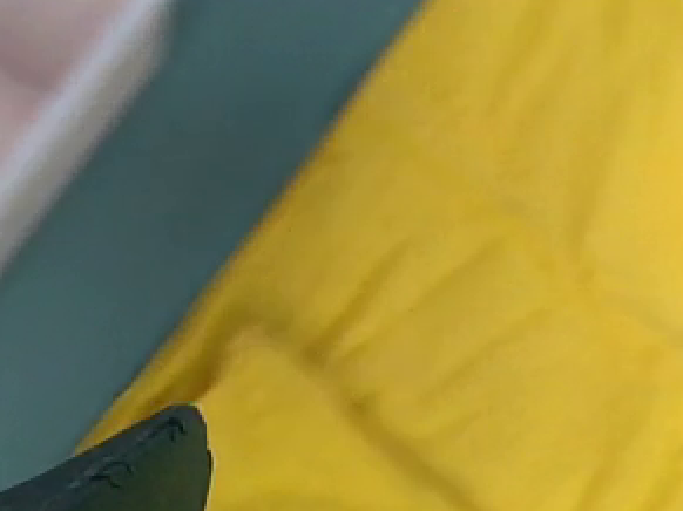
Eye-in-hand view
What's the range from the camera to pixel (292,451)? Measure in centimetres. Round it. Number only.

27

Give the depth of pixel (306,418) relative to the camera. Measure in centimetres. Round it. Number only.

27

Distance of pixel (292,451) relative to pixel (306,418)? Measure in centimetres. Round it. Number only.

1

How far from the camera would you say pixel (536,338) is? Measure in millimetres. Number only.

296

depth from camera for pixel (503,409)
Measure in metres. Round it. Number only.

0.29

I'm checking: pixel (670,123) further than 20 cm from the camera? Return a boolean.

true

